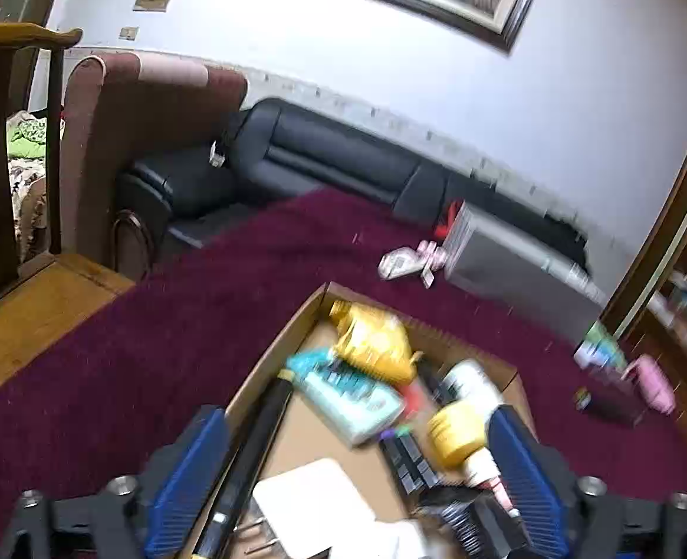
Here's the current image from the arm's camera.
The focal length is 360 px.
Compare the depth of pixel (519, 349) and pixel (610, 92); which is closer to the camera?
Should be pixel (519, 349).
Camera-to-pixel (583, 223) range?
Approximately 158 cm.
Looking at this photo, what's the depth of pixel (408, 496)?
Roughly 18 cm from the viewpoint.
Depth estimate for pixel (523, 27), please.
It's roughly 131 cm from the lens.
